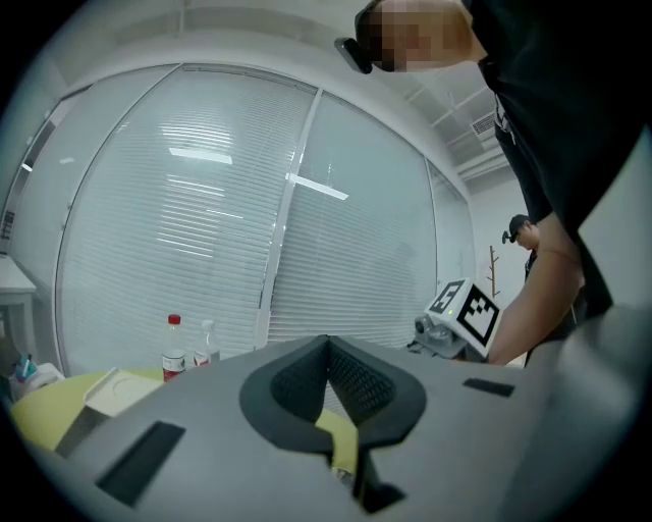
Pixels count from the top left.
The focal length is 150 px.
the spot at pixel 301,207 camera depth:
62.8 cm
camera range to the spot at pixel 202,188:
46.2 cm
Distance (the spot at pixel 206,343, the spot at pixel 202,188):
54.4 cm
